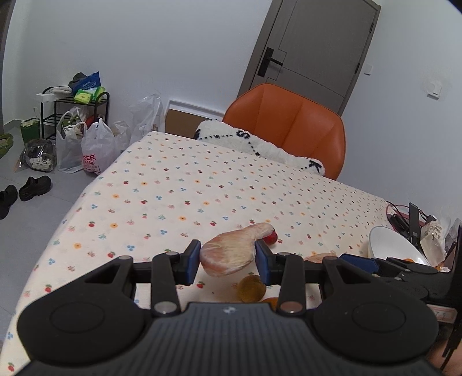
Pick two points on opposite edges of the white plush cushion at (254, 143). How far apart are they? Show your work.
Actual span ≈ 45.8 cm
Edges: (197, 127), (322, 163)
Apparent span = √((322 − 197)² + (163 − 127)²) = 130 px
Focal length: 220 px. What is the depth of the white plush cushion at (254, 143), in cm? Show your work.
Depth = focal length × actual span ÷ apparent span = 220 × 45.8 ÷ 130 = 77.5 cm
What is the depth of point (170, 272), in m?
0.085
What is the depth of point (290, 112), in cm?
77.3
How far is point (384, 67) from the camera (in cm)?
105.8
